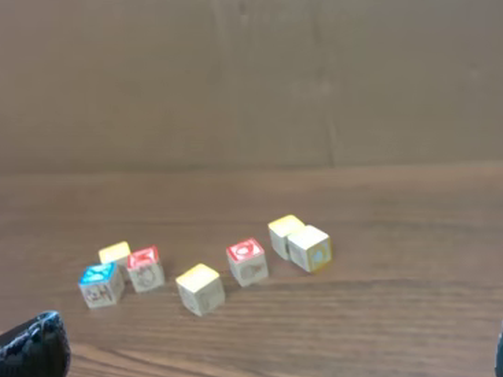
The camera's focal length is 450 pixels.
Q: Check: the whitish block @ (102, 283) lies to the left of the end effector? Write 1 for yes and 0 for no.
A: 1
Q: Does the end effector need a leftward or rightward shift to align with the numeral cube @ (144, 266)?
A: Left, judging by the image.
Q: How far ahead, along the approach direction, is the numeral cube @ (144, 266) from the gripper fingers?
A: Roughly 28.9 cm.
Q: How far should the end effector advance along its axis to be level with the whitish block @ (102, 283)?
A: Still 27.1 cm.
